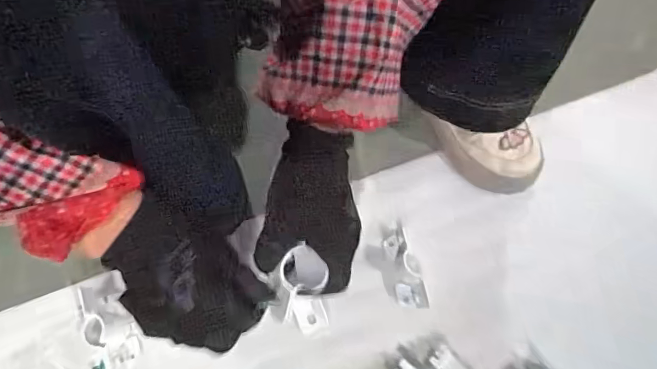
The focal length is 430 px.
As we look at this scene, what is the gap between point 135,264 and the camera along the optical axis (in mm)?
304

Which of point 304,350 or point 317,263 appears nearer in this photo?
point 317,263

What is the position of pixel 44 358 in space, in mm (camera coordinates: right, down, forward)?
(-282, 174, 428)

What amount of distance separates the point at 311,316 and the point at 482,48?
33.0 cm

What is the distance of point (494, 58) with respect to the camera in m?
0.43

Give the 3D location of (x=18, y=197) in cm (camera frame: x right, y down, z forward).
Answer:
(-18.2, 0.8, 25.3)

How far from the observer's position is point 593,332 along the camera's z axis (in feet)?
2.83

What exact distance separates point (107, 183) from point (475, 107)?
0.37m

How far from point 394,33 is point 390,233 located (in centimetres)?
29.0

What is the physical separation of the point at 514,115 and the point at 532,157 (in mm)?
66

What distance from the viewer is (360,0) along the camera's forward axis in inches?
9.50

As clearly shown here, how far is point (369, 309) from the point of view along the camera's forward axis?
0.47 metres

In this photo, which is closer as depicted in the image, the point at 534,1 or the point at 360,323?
the point at 534,1

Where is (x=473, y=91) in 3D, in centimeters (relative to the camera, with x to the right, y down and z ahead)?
(15.6, -10.0, 46.3)

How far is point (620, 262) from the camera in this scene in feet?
2.53

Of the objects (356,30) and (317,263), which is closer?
(356,30)

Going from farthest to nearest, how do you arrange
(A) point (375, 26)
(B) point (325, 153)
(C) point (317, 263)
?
(C) point (317, 263) → (B) point (325, 153) → (A) point (375, 26)

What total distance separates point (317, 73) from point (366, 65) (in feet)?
0.10

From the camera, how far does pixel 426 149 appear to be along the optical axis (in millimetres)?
553

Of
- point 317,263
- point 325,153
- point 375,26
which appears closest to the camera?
point 375,26

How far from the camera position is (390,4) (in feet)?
0.79

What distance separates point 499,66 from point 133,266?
0.38 meters

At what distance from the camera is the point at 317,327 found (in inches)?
17.88
